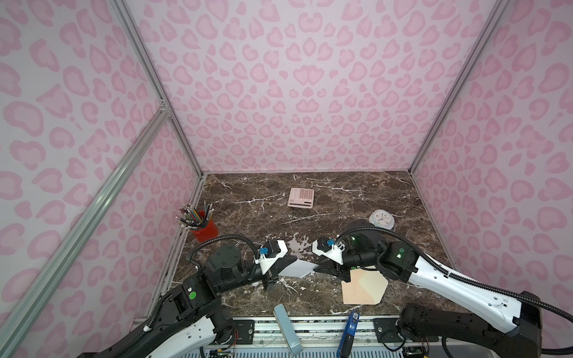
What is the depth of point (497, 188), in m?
0.765
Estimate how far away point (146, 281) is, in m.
0.852
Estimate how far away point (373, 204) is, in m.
1.094
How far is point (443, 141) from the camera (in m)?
1.023
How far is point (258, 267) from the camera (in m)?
0.541
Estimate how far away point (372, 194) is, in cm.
113.4
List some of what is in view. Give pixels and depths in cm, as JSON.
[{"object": "pink calculator", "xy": [300, 198], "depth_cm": 109.3}, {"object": "blue utility knife", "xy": [347, 339], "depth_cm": 72.0}, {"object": "coloured pencils bundle", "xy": [189, 217], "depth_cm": 86.4}]
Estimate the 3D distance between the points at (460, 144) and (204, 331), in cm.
114.0
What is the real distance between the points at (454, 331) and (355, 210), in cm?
59.3
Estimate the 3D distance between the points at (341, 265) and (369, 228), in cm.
13.9
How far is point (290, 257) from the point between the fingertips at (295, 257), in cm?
2.3
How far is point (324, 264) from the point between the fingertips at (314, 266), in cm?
5.7
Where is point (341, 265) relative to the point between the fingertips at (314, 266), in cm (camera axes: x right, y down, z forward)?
6.4, -2.9, -7.9
